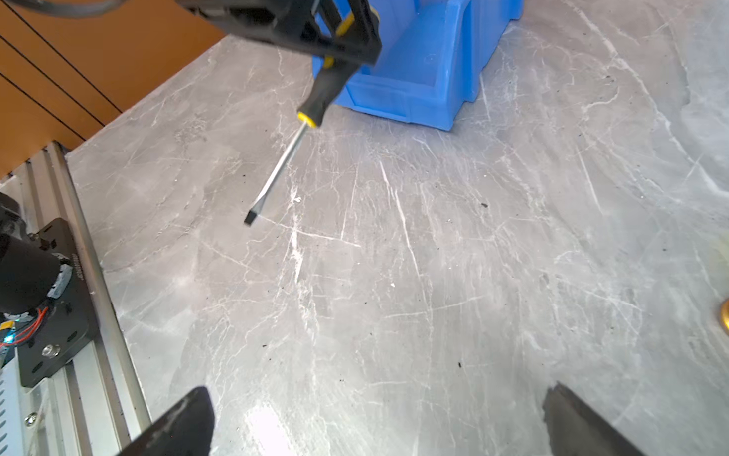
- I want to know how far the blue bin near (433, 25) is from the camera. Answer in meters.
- 0.420 m
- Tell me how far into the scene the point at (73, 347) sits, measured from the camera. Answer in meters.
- 0.329 m
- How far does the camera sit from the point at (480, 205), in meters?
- 0.280 m
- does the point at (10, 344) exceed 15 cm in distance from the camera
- yep
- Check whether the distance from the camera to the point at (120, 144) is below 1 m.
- yep
